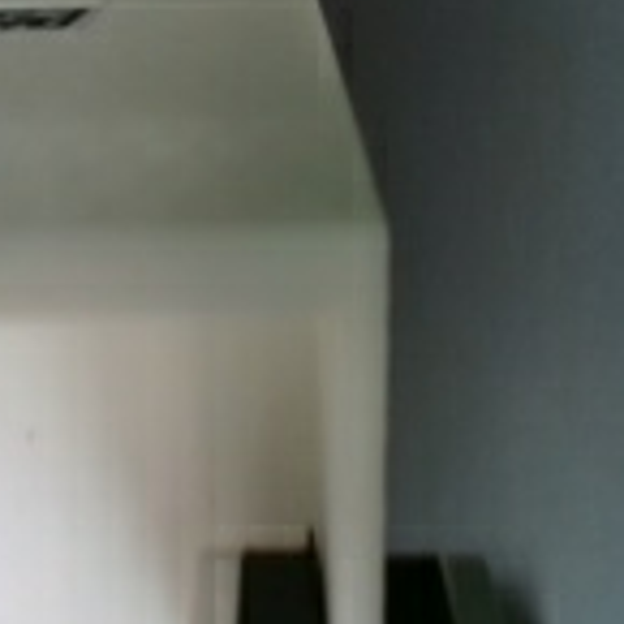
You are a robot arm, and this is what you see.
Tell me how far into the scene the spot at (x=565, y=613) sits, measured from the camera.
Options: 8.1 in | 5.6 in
8.1 in

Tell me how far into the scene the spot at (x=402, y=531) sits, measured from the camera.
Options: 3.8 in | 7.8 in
7.8 in

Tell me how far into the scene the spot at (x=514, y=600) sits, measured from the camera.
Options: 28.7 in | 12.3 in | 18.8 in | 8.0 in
8.0 in

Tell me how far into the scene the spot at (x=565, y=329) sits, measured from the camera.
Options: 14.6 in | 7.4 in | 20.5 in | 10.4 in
7.4 in

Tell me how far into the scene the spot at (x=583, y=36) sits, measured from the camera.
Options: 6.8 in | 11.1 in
6.8 in

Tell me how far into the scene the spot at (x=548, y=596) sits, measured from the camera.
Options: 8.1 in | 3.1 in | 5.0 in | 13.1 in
8.1 in

